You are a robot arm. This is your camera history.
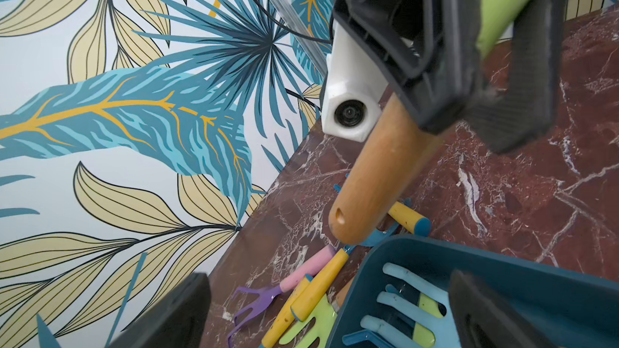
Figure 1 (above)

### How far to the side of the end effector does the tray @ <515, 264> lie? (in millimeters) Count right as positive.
147

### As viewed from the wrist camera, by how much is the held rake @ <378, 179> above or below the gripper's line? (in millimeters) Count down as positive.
-32

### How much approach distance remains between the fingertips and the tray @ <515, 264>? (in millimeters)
73

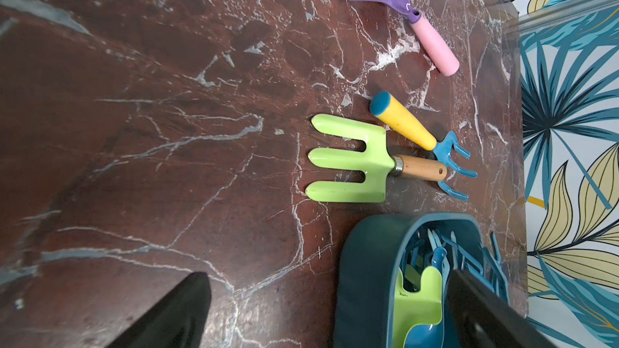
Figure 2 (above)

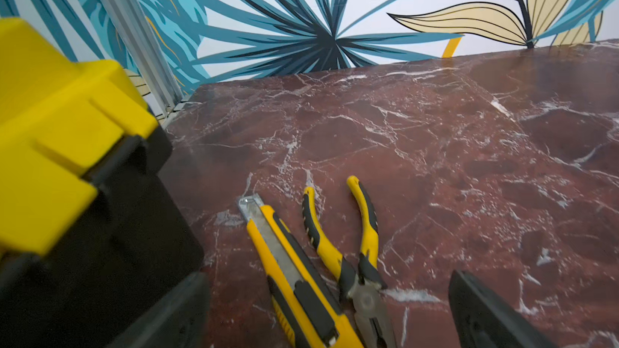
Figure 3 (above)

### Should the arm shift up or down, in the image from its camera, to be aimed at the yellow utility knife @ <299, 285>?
down

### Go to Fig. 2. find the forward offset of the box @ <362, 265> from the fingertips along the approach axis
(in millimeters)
65

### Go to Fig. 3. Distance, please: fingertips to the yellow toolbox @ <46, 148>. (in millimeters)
111

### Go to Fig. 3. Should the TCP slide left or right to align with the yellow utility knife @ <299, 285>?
left

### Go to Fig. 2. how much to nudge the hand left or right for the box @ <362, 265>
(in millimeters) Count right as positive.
25

